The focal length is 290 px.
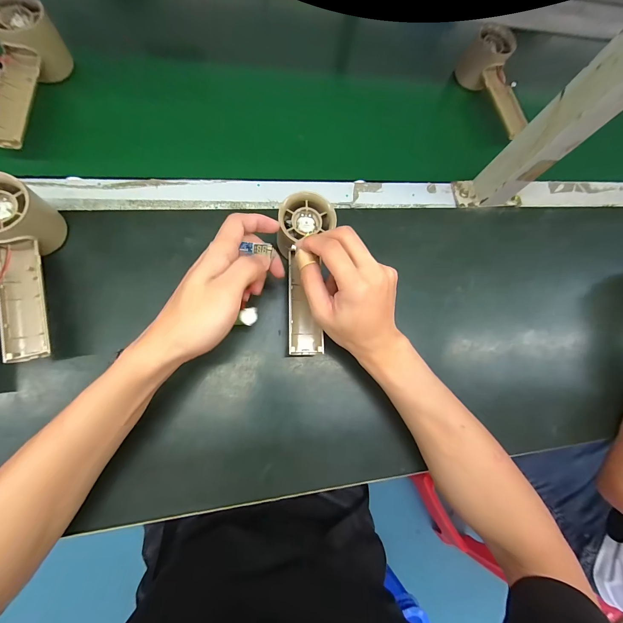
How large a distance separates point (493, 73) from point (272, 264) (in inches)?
17.31

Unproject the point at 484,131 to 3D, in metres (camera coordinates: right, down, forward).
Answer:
(0.276, -0.287, 0.468)

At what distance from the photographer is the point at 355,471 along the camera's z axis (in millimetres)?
296

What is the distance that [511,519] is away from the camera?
25.3 cm

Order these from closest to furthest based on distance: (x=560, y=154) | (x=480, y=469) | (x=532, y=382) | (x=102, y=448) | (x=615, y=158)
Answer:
1. (x=102, y=448)
2. (x=480, y=469)
3. (x=560, y=154)
4. (x=532, y=382)
5. (x=615, y=158)

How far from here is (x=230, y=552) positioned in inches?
12.67

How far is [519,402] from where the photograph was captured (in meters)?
0.342

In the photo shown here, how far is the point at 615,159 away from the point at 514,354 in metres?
0.627

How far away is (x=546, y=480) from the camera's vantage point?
52.3 centimetres

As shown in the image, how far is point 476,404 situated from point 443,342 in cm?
7.7

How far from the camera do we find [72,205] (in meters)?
0.305

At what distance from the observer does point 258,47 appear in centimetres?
65.9

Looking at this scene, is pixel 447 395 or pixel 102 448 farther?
pixel 447 395

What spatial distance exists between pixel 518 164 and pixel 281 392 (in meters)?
0.362

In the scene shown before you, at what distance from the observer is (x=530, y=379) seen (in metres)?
0.354

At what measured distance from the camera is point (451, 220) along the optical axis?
14.94 inches

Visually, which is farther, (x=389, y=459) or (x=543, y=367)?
(x=543, y=367)

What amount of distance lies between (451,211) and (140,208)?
14.73 inches

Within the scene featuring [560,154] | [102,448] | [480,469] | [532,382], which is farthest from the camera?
[532,382]

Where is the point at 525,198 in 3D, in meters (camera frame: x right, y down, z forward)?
(0.294, -0.155, 0.403)

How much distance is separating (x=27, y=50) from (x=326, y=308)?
1.324 feet

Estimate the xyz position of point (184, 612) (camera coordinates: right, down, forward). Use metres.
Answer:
(-0.109, 0.259, 0.252)

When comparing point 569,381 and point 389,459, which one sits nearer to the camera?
point 389,459
